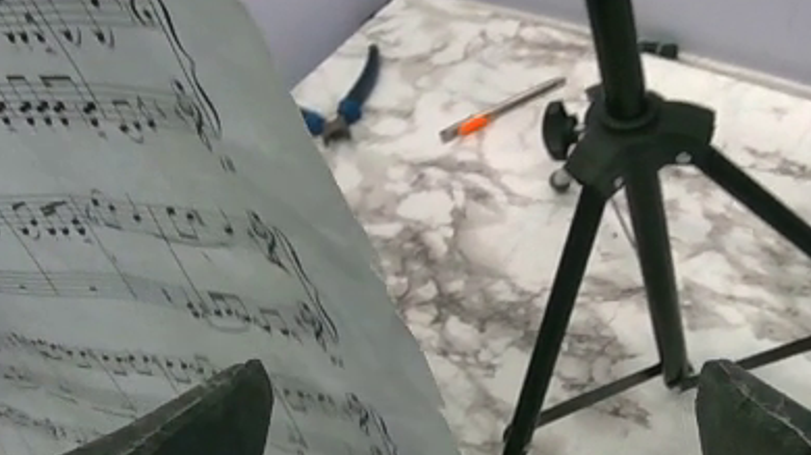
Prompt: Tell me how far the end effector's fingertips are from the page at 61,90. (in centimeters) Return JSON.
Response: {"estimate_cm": 9}

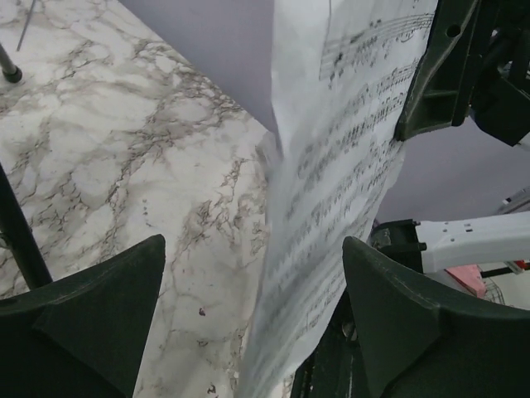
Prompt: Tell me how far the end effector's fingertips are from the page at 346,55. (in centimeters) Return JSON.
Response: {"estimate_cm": 9}

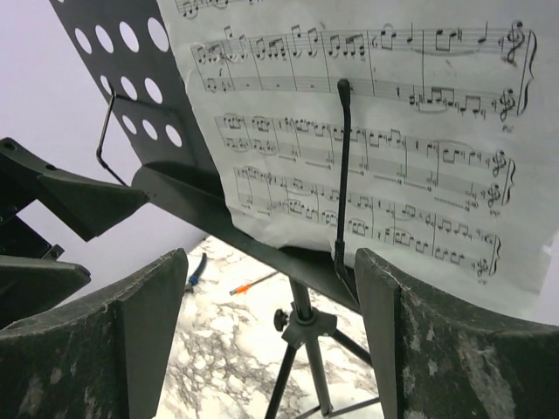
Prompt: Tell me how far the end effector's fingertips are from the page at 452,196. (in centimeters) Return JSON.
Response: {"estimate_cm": 9}

